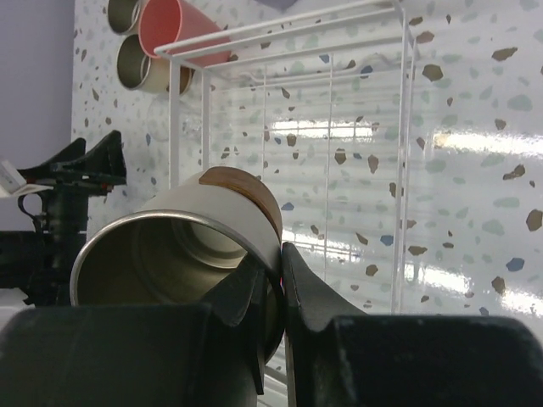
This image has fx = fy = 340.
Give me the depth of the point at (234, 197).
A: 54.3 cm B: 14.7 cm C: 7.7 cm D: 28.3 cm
B

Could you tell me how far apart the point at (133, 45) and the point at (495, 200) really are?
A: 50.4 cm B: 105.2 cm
A

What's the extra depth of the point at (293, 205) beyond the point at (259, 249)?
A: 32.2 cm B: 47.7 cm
A

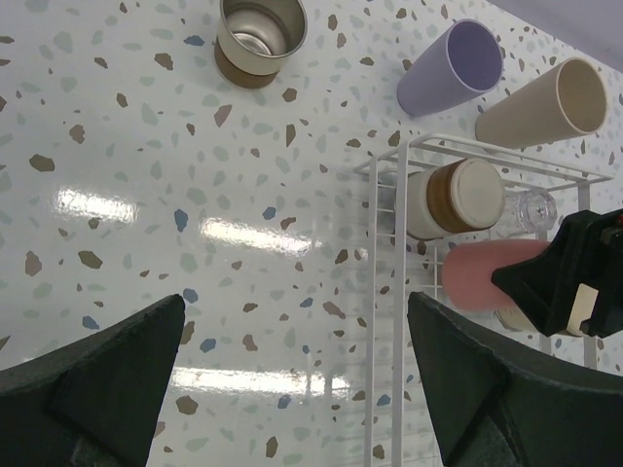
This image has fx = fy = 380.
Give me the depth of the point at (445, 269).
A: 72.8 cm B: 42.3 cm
B

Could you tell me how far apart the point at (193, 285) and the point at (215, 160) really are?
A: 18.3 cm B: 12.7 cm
B

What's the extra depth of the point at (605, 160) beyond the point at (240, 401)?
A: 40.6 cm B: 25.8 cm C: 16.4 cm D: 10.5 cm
B

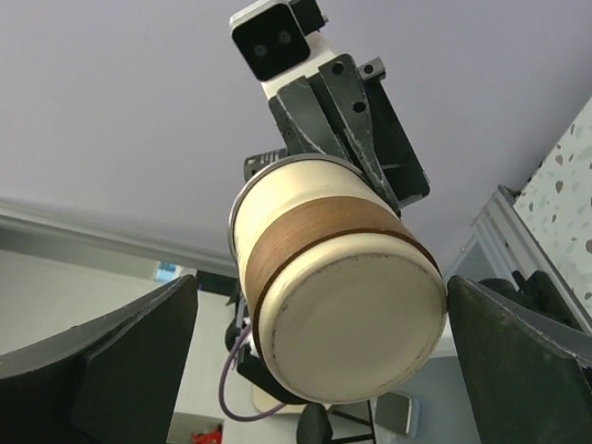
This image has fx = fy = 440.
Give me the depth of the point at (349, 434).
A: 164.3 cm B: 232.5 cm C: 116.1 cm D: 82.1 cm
B

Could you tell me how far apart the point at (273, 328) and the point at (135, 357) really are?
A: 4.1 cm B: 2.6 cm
A

